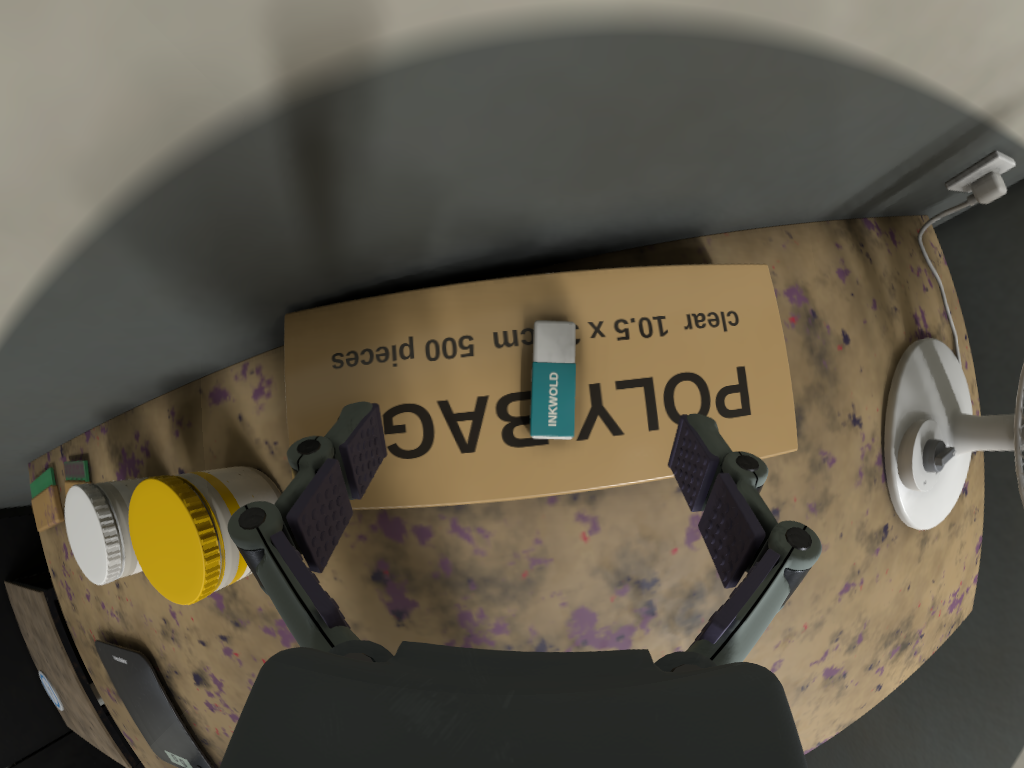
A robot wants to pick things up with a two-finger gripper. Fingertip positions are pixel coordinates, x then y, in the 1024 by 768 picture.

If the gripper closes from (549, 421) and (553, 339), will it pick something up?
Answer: No

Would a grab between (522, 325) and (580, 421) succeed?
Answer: No

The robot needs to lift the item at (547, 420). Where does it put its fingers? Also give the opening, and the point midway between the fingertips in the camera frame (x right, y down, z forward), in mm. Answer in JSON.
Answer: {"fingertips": [[510, 378], [592, 381]], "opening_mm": 44, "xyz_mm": [21, -2, 211]}

